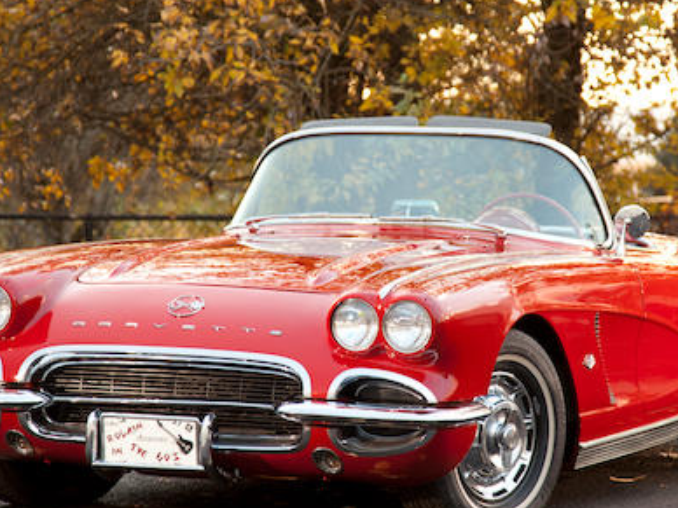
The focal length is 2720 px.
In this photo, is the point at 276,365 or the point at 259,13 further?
the point at 259,13

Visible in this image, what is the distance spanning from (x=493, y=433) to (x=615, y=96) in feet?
45.5

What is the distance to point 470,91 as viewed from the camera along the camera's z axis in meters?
23.4

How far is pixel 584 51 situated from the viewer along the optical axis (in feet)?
76.3

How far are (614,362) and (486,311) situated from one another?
5.31 ft

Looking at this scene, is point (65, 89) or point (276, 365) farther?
point (65, 89)

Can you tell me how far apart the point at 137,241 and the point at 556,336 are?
2282 mm

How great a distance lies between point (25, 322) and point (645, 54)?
540 inches

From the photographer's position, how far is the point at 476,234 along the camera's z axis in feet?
35.0

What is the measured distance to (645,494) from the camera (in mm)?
11389

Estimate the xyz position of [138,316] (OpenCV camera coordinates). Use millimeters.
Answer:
(-655, 206, 8926)

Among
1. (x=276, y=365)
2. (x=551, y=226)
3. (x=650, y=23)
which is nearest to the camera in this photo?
(x=276, y=365)

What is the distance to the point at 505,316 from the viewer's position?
8988 millimetres

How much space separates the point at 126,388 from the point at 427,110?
12261 millimetres

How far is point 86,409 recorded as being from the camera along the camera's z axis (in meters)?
9.03

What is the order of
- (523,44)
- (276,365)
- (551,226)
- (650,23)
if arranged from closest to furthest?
(276,365) < (551,226) < (650,23) < (523,44)

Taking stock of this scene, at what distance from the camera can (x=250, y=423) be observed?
8744mm

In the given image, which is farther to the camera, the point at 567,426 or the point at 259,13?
the point at 259,13

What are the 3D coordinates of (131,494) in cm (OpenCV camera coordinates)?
(-83, 97, 1094)

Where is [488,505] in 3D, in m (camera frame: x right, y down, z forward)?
(0.51, 0.87, 9.36)

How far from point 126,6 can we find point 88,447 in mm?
15919

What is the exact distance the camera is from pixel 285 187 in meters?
11.7

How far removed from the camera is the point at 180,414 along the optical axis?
28.7 feet
